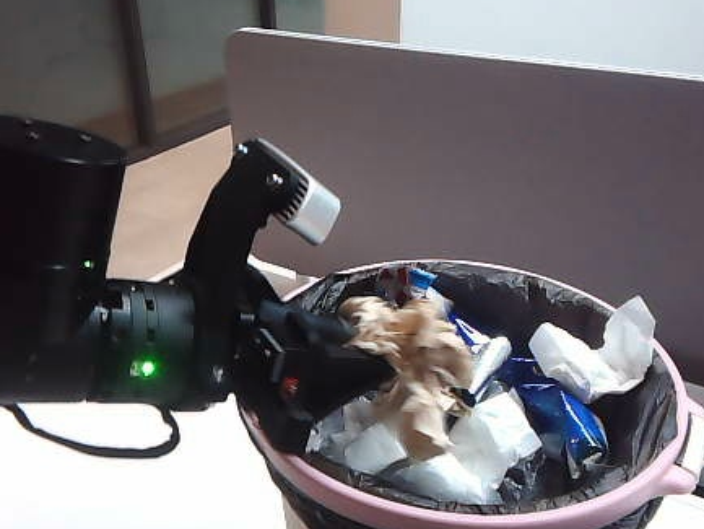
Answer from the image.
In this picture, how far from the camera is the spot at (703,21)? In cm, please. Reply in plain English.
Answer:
Seen from the camera, the spot at (703,21) lies at a depth of 230.8 cm.
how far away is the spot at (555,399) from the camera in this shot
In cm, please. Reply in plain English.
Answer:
Relative to the camera, the spot at (555,399) sits at a depth of 42.0 cm.
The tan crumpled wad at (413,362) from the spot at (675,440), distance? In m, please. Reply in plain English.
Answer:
The distance of the tan crumpled wad at (413,362) from the spot at (675,440) is about 0.137 m.
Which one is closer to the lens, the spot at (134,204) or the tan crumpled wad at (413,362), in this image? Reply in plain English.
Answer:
Of the tan crumpled wad at (413,362) and the spot at (134,204), the one nearer the lens is the tan crumpled wad at (413,362).
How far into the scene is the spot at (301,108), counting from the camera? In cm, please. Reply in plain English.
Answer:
The depth of the spot at (301,108) is 90.4 cm.
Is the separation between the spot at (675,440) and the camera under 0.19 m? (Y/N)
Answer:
N
